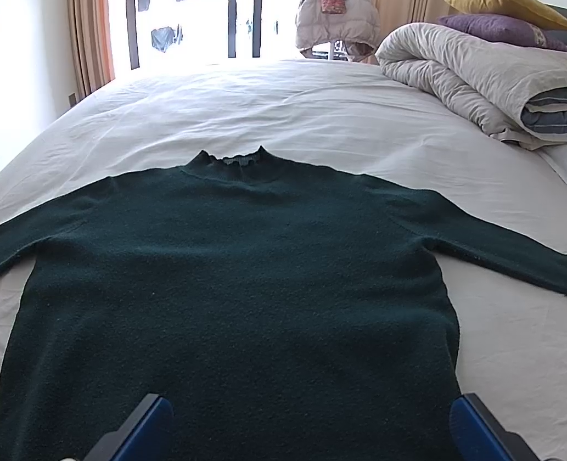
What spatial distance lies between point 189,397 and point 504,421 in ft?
0.847

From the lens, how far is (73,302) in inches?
11.15

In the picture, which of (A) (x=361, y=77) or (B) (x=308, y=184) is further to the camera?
(A) (x=361, y=77)

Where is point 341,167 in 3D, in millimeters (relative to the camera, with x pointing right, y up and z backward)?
(91, 104, -531)

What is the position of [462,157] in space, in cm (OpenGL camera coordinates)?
(37.0, 17.0, -63.1)

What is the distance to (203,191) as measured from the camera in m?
0.446

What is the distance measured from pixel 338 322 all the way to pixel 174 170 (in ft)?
1.128

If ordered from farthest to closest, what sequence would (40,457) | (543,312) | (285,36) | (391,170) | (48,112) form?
(285,36) → (48,112) → (391,170) → (543,312) → (40,457)

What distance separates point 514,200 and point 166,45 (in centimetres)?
304.8

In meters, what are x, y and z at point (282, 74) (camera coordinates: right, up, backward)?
(-0.010, 0.547, -1.089)

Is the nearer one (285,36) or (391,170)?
(391,170)

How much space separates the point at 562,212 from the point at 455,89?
0.571 meters

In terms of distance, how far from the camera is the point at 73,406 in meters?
0.201

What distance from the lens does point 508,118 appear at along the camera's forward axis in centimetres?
75.1

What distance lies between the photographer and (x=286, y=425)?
0.669ft

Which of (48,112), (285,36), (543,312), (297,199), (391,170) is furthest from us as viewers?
(285,36)

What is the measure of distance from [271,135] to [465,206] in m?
0.362

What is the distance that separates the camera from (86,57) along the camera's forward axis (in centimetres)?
183.6

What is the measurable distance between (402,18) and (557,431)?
233.9cm

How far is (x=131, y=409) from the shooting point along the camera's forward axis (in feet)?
0.670

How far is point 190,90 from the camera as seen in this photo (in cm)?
91.4

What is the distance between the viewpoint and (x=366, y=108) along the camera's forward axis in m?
0.807
